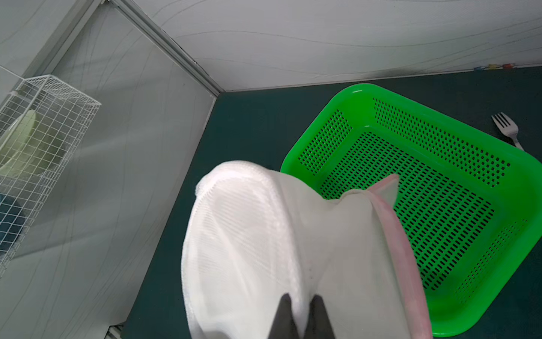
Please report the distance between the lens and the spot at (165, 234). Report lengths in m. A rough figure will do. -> about 0.78 meters
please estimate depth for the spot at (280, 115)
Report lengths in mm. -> about 720 millimeters
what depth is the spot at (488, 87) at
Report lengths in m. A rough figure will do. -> about 0.45 meters
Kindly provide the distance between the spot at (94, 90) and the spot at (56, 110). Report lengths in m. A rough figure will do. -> about 0.14 meters
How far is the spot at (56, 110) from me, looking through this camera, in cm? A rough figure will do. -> about 53 centimeters
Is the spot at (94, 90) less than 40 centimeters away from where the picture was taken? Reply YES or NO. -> NO
